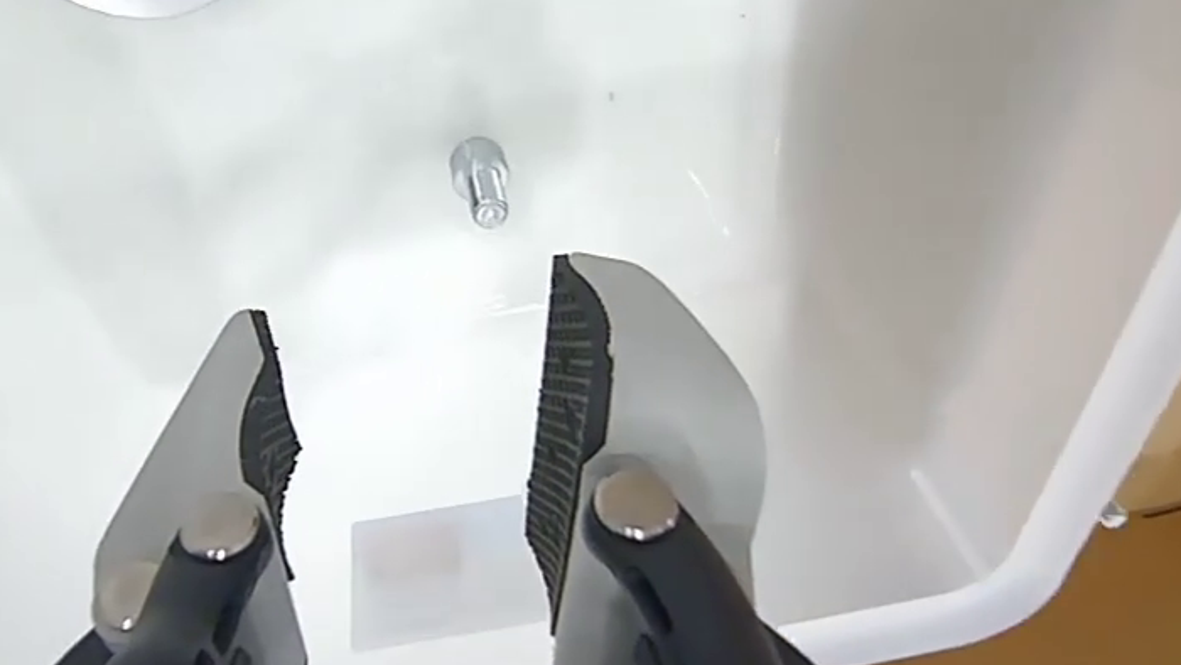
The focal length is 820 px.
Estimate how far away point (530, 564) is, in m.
0.170
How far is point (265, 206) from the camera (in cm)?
18.4
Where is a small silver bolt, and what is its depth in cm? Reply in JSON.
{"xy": [478, 181], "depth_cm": 17.6}
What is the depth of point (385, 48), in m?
0.163
